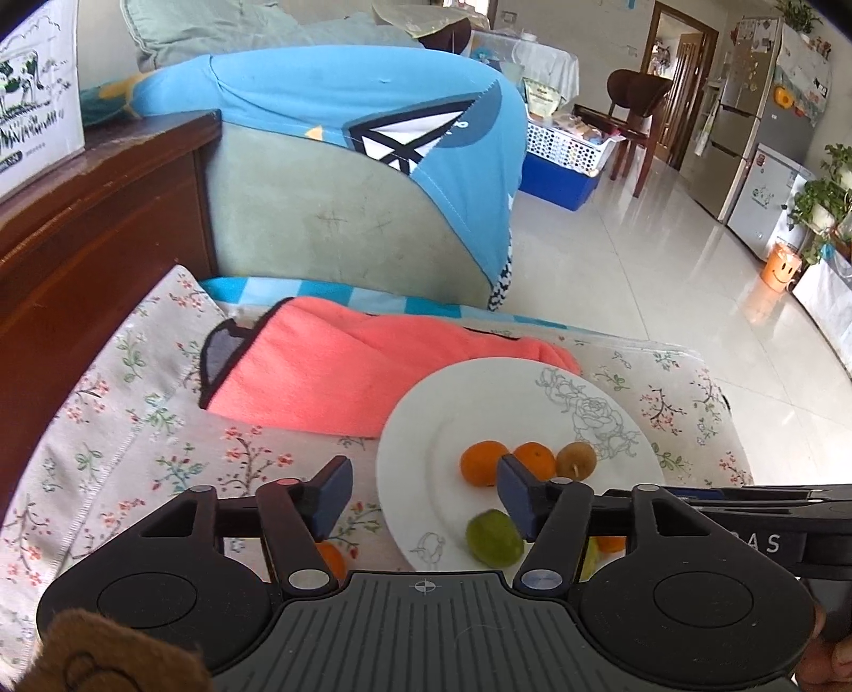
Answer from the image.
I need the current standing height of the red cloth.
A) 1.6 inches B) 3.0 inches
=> A) 1.6 inches
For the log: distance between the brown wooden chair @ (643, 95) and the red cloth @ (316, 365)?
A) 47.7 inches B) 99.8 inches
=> B) 99.8 inches
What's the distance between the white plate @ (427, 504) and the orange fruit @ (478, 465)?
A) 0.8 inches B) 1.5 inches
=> B) 1.5 inches
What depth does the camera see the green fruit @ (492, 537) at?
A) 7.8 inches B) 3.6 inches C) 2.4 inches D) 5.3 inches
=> A) 7.8 inches
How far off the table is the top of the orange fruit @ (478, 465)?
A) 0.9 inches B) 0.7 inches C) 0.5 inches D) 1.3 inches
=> D) 1.3 inches
